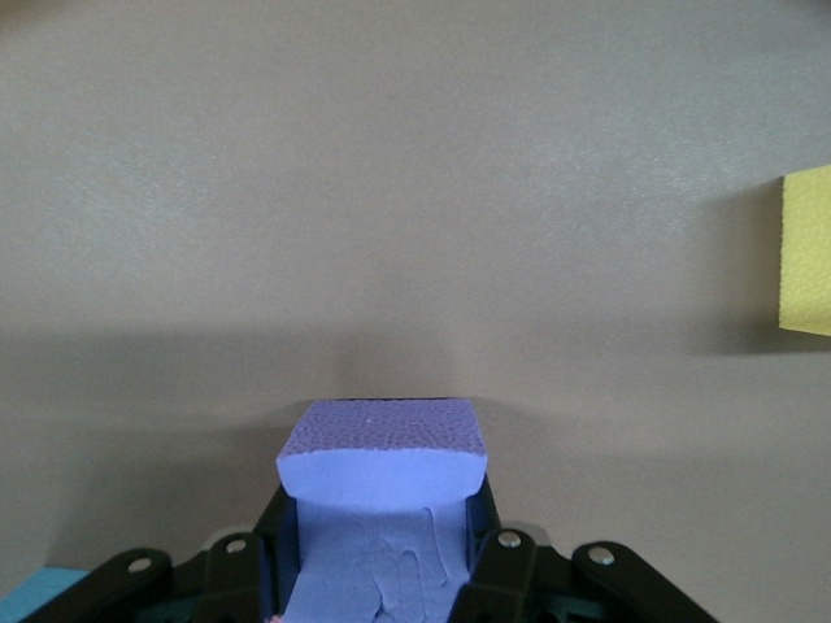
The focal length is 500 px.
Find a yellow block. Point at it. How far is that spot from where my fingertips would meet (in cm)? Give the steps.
Where the fingertips would meet: pixel (385, 496), depth: about 16.4 cm
Yellow block: pixel (806, 201), depth: about 18.0 cm
Forward = object depth - fingertip depth = 18.0 - 16.4 = 1.6 cm
Right of the fingertips: about 15.2 cm
Down from the fingertips: about -10.0 cm
Total distance = sqrt(forward^2 + right^2 + down^2) = sqrt(1.6^2 + 15.2^2 + (-10.0)^2) = 18.3 cm
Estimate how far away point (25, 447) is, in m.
0.212
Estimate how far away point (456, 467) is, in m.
0.135
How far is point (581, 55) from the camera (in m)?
0.190
